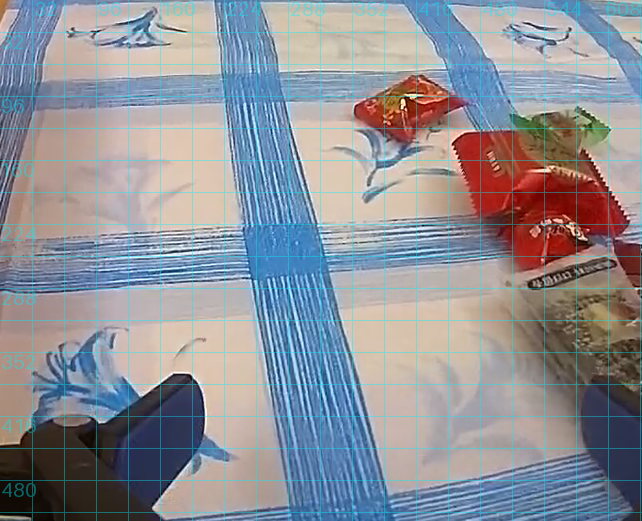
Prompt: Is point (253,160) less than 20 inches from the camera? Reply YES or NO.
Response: YES

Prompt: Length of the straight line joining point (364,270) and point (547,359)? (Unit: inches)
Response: roughly 2.8 inches

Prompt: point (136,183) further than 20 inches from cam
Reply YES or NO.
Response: NO

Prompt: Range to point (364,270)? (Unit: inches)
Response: roughly 9.7 inches

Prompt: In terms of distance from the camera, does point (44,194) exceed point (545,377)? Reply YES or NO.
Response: YES

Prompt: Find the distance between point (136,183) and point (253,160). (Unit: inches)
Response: roughly 2.0 inches

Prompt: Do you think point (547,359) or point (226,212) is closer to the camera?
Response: point (547,359)

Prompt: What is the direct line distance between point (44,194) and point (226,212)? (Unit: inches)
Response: roughly 2.9 inches

